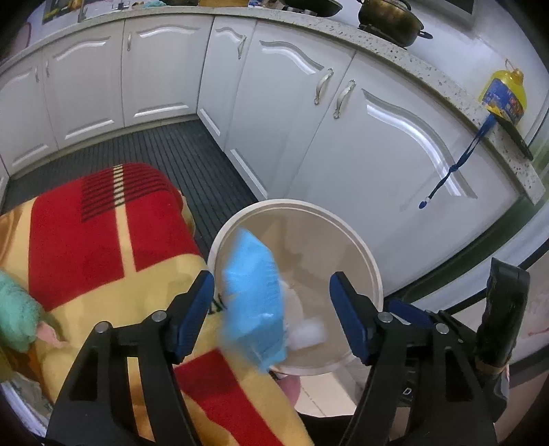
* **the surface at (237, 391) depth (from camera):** 4.7 inches.
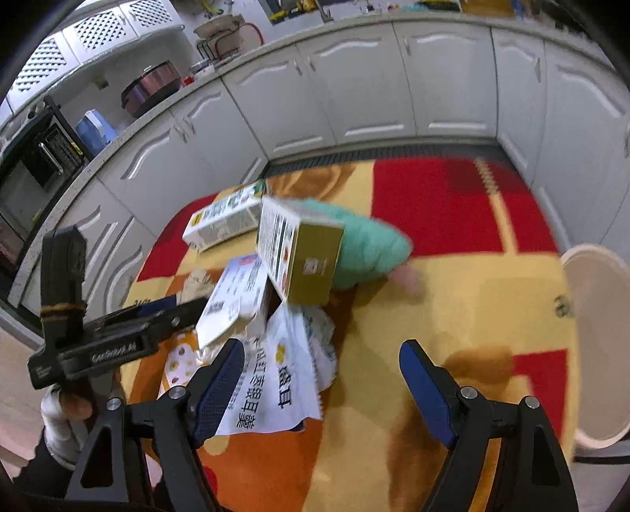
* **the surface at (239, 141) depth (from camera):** 44.6 inches.
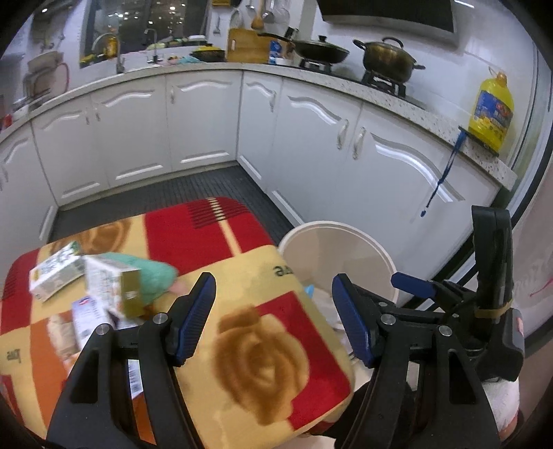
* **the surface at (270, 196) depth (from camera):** 45.8 inches.
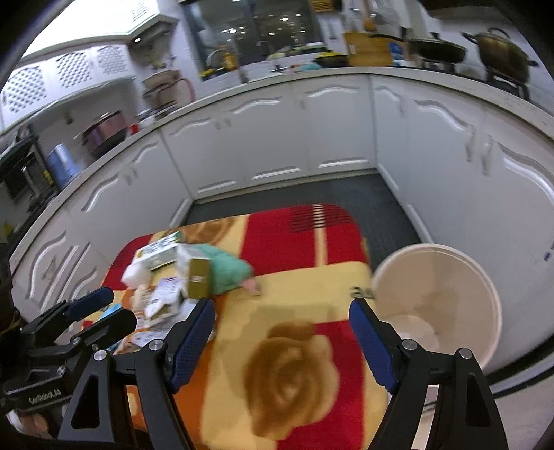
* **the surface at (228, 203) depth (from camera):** 59.0 inches.
